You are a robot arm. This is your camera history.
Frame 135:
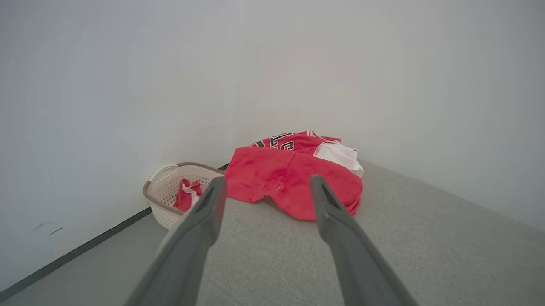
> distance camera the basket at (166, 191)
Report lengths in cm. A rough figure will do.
76 cm
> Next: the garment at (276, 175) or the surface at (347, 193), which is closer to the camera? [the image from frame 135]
the surface at (347, 193)
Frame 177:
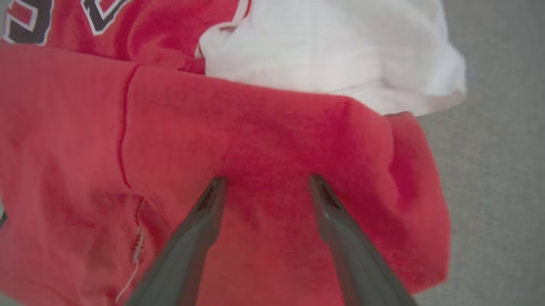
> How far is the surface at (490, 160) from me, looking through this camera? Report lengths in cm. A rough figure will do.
14 cm
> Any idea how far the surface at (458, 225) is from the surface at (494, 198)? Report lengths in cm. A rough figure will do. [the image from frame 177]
4 cm
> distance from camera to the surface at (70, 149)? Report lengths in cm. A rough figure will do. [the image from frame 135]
49 cm
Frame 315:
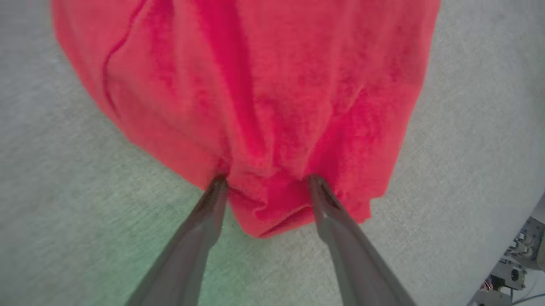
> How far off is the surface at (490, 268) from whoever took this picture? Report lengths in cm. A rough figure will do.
15 cm
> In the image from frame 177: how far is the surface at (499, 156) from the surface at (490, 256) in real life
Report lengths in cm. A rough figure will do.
7 cm
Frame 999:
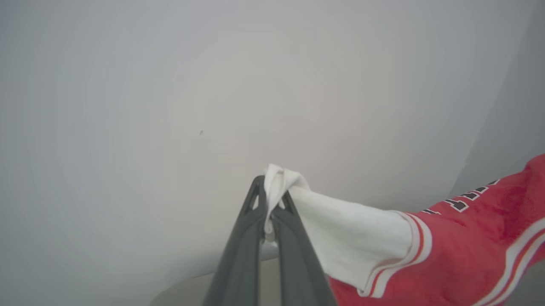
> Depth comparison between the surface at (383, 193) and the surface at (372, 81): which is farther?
the surface at (383, 193)
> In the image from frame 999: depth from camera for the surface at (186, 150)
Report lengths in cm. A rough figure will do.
42 cm
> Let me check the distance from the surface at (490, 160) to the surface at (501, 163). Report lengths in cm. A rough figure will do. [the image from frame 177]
1 cm
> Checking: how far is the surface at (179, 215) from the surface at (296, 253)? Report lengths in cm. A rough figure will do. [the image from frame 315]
7 cm
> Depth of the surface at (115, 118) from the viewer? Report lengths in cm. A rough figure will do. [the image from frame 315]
10 cm
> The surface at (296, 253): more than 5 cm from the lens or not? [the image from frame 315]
yes
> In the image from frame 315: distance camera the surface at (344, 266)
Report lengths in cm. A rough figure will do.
6 cm
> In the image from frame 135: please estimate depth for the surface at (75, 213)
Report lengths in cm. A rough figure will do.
53 cm
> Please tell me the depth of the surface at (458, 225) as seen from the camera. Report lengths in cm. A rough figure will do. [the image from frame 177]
13 cm
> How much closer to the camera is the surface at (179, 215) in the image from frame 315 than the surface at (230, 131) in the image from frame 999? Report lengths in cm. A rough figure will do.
30 cm
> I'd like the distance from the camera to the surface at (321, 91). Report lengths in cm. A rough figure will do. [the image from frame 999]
41 cm
